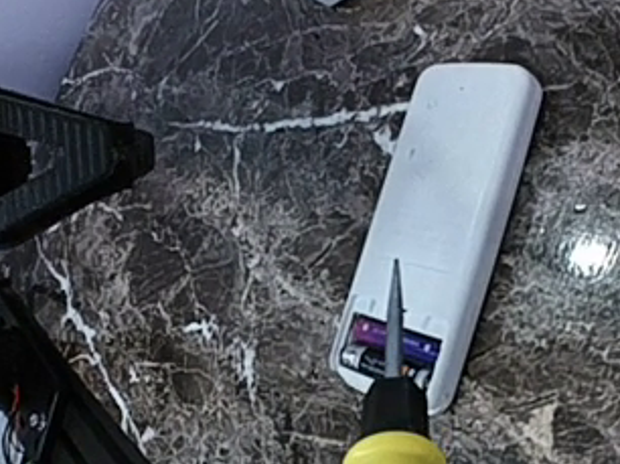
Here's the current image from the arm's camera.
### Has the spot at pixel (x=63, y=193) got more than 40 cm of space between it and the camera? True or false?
false

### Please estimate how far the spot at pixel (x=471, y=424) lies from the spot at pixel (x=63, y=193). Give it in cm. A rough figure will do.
16

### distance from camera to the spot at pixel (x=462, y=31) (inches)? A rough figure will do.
11

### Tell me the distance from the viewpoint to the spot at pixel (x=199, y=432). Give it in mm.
341

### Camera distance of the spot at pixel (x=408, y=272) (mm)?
251

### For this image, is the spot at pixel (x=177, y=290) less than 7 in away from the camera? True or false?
false

